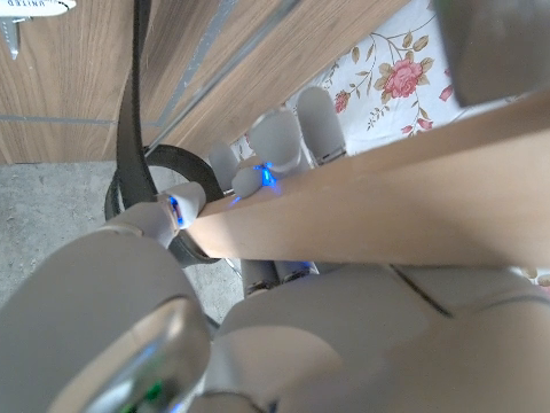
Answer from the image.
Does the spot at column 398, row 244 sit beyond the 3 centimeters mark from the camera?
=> yes
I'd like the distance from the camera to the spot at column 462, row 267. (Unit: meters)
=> 0.064 meters
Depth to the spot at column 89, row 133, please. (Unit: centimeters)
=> 52.8 centimeters
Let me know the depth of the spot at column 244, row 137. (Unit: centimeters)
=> 79.2 centimeters
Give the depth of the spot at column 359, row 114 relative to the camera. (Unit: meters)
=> 0.508 meters
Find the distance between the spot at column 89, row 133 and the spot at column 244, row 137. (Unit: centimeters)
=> 39.7 centimeters
